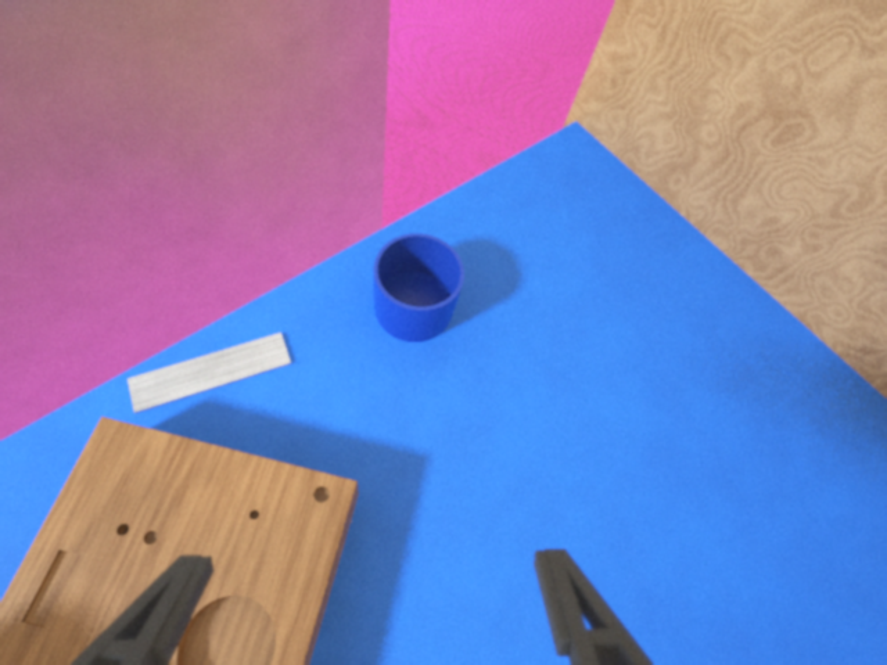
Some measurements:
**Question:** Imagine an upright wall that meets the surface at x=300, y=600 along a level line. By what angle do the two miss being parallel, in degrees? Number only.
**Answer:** 90

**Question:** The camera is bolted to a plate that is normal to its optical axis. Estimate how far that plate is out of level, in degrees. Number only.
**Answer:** 27

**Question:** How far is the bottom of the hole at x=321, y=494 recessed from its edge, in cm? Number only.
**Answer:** 0.6

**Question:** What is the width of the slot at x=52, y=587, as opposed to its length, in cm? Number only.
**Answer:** 1.2

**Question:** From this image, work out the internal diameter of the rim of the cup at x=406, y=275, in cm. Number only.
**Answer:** 5.9

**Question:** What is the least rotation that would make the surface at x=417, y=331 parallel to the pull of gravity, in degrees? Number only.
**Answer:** 1

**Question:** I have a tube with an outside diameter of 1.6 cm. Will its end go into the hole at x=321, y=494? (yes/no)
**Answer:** No

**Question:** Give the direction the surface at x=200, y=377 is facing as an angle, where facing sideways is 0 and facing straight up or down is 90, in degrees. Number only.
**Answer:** 90

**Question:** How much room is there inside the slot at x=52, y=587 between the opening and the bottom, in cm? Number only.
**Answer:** 0.4

